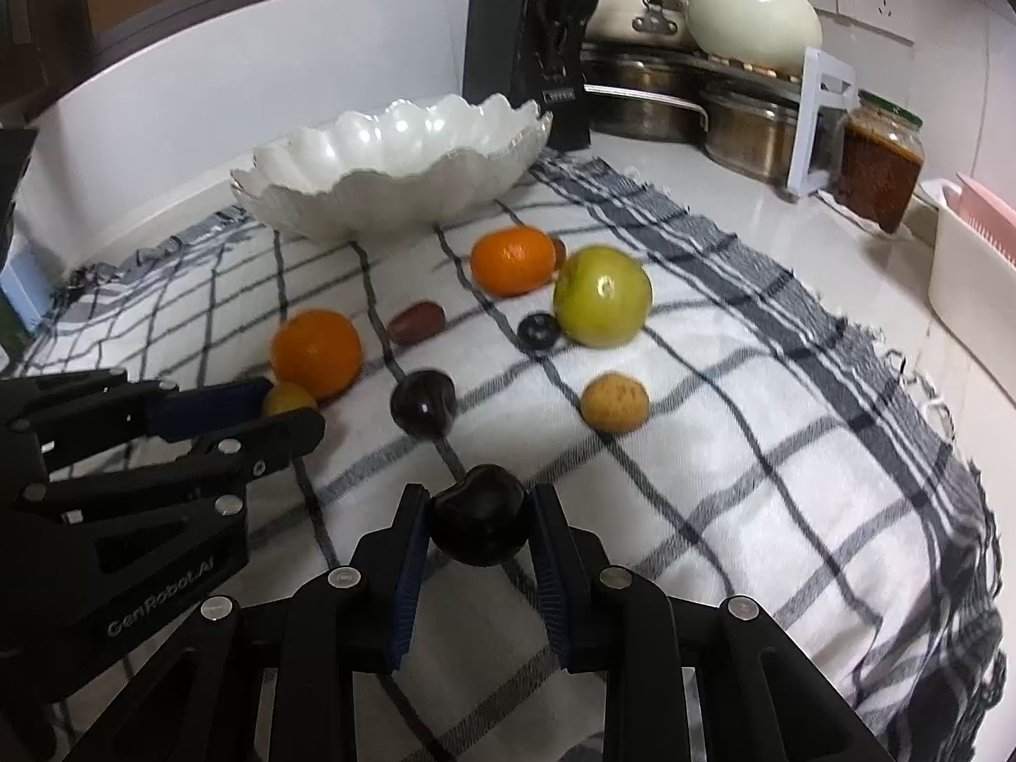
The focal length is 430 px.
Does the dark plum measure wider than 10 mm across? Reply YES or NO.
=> YES
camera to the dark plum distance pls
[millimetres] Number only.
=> 107
